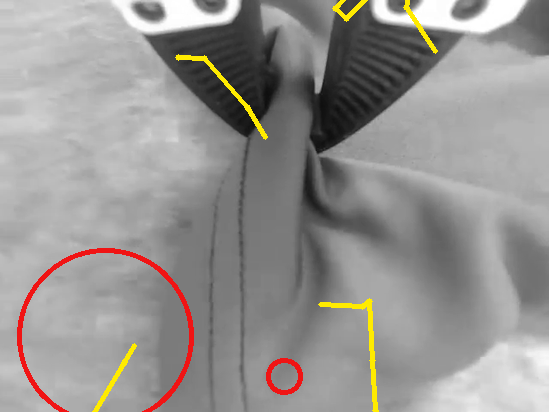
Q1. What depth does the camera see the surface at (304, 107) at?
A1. Approximately 12.4 cm.

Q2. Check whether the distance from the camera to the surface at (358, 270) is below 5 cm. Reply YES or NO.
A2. NO.

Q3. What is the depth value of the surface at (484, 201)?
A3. Approximately 11.8 cm.

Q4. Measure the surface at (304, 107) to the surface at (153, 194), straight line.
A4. Approximately 5.6 cm.

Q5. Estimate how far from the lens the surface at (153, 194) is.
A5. Approximately 12.5 cm.

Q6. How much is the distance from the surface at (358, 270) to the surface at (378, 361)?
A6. Approximately 2.4 cm.

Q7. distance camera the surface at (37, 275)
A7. Approximately 11.1 cm.

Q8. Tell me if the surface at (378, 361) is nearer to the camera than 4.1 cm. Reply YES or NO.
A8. NO.

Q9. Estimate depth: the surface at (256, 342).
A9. Approximately 10.1 cm.

